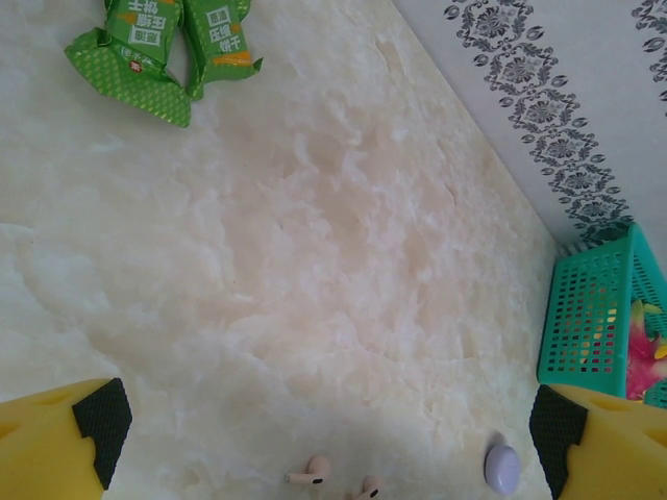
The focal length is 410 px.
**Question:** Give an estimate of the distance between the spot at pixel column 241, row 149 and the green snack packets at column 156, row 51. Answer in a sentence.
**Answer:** In the real scene, the spot at pixel column 241, row 149 and the green snack packets at column 156, row 51 are separated by 76 mm, point to point.

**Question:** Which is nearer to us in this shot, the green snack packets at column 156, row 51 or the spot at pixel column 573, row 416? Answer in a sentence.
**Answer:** The nearer to the camera, of the green snack packets at column 156, row 51 and the spot at pixel column 573, row 416, is the spot at pixel column 573, row 416.

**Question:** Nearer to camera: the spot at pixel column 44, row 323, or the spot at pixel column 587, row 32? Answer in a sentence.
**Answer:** Between the spot at pixel column 44, row 323 and the spot at pixel column 587, row 32, the one more in the foreground is the spot at pixel column 44, row 323.

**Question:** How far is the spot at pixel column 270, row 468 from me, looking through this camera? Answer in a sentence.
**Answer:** From where the picture was taken, the spot at pixel column 270, row 468 is about 268 mm away.

